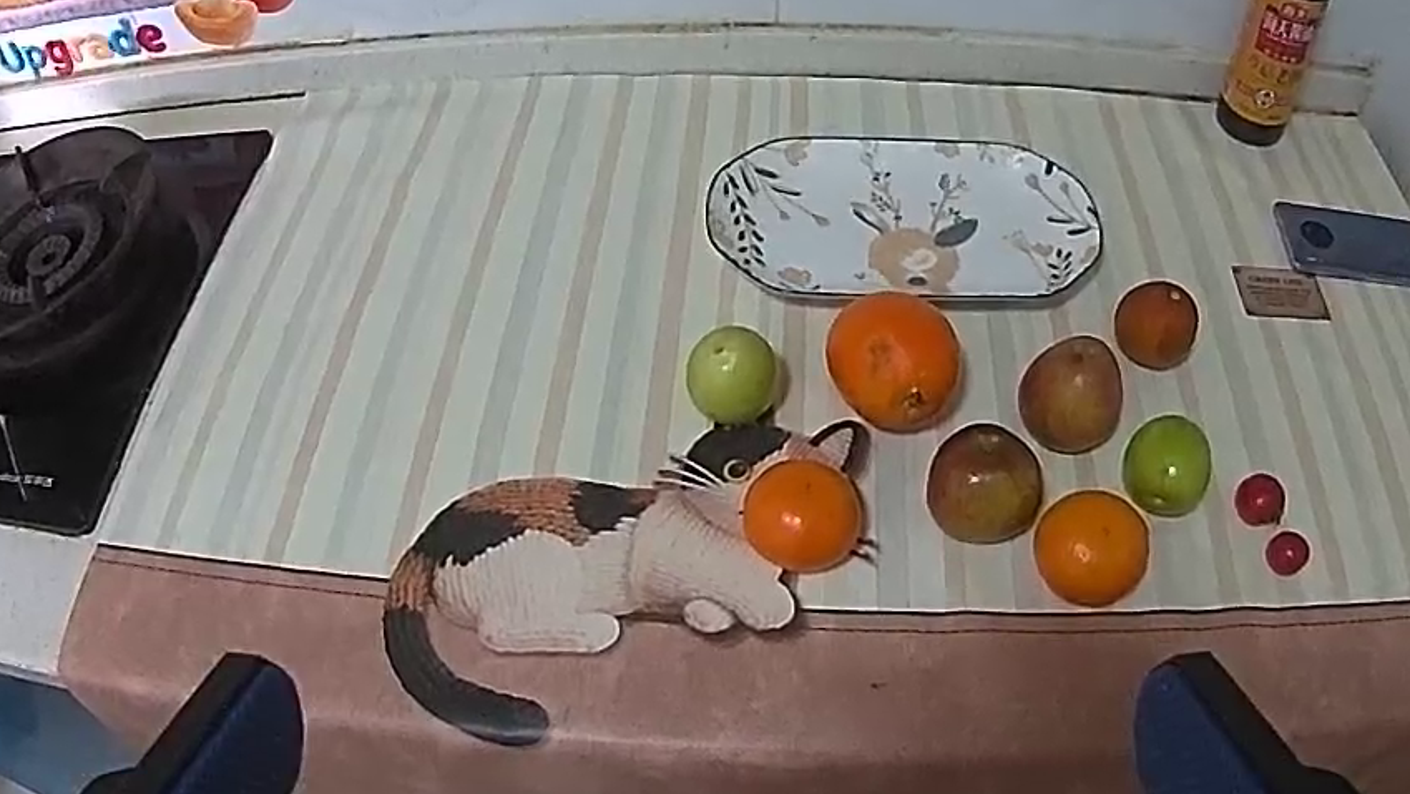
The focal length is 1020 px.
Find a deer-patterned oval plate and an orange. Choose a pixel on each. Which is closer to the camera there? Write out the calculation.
Deer-patterned oval plate: at (831, 211), depth ≈ 71.5 cm
Orange: at (1088, 540), depth ≈ 50.7 cm
Comparison: 50.7 < 71.5
Answer: orange
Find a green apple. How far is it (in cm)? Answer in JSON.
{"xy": [1171, 459], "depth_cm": 53.8}
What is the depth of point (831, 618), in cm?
53.4
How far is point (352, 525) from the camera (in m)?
0.579
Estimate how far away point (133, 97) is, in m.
0.856
